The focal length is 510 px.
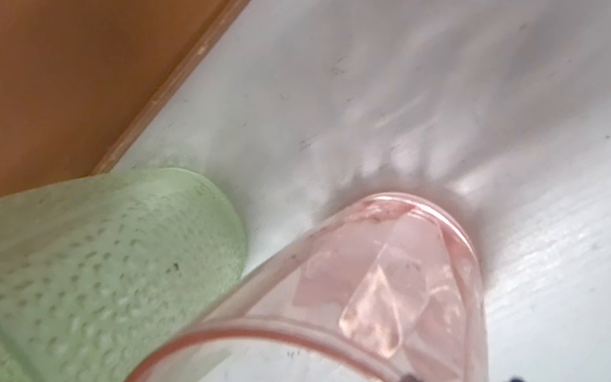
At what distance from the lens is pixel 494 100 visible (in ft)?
0.442

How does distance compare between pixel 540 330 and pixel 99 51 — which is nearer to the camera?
pixel 540 330

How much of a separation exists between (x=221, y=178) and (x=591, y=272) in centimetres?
12.1

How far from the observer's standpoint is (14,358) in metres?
0.115

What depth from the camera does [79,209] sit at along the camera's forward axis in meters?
0.149

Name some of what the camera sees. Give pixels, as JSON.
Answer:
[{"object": "smooth pink plastic tumbler", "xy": [287, 377]}]

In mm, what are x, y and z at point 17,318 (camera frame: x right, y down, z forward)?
(-49, 20, 117)

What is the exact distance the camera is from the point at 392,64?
14.4cm

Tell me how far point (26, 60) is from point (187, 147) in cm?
5.7

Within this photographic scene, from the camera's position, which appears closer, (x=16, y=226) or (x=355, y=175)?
(x=16, y=226)

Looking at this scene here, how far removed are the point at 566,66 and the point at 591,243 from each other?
5.1 centimetres

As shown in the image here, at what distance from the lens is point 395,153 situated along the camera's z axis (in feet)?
0.505

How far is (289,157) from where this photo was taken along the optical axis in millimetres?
170

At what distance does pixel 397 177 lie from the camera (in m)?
0.157

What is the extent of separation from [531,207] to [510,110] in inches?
1.12

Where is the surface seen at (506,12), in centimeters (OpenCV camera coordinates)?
(5.3, -4.4, 12.4)

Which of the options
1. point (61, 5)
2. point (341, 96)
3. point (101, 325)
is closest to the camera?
point (101, 325)

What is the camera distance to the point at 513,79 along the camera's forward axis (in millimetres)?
130
